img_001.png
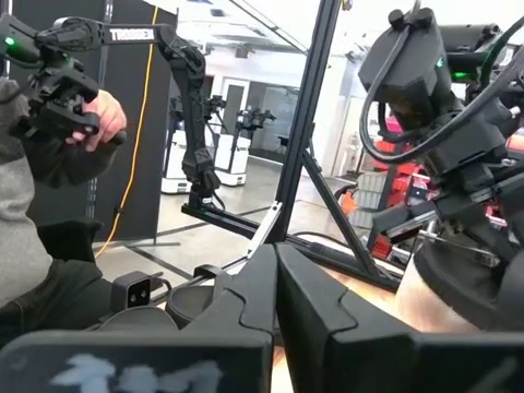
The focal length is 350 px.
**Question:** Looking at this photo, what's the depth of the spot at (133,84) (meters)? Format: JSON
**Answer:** {"result_m": 2.02}

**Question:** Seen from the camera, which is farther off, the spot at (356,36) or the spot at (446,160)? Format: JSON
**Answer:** {"result": "spot at (356,36)"}

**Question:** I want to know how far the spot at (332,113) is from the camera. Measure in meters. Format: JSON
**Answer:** {"result_m": 4.54}

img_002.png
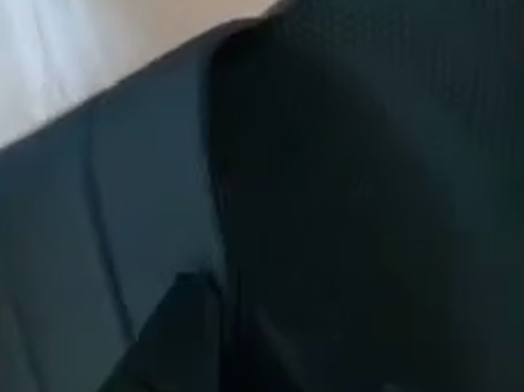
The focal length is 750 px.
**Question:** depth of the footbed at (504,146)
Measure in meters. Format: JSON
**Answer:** {"result_m": 0.11}

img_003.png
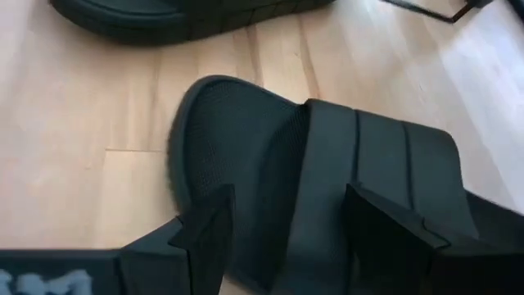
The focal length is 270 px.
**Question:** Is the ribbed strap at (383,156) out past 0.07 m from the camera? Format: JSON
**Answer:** {"result": true}

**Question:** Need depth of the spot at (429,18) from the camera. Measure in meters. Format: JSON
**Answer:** {"result_m": 0.30}

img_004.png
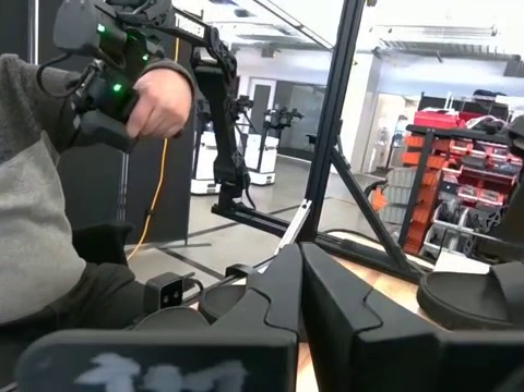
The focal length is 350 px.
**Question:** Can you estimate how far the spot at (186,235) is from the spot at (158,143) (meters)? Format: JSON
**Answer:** {"result_m": 0.72}

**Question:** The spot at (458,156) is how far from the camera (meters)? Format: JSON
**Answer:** {"result_m": 2.02}

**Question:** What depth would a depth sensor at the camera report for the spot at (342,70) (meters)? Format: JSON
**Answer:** {"result_m": 0.70}

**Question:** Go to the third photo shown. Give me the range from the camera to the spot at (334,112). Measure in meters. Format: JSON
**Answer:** {"result_m": 0.13}

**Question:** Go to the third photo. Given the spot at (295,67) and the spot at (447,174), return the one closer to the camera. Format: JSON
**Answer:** {"result": "spot at (447,174)"}

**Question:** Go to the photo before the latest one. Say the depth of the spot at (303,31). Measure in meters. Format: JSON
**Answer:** {"result_m": 0.21}

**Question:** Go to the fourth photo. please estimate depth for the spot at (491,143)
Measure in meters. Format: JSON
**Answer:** {"result_m": 1.82}

